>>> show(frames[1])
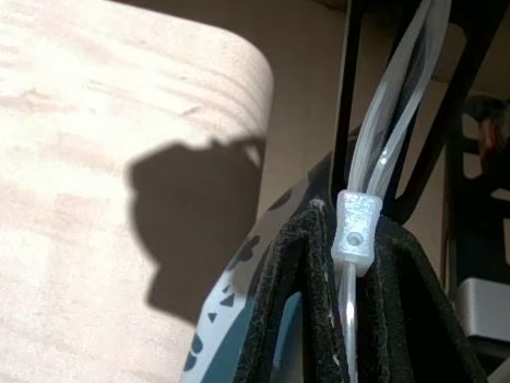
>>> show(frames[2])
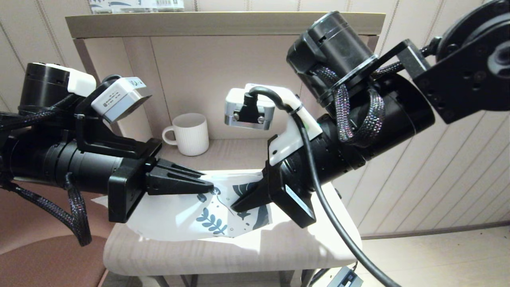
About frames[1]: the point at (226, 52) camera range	15.9 inches.
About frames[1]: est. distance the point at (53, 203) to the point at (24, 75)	3.2 inches.
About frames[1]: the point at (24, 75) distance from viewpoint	14.2 inches.
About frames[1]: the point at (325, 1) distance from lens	69.0 inches.
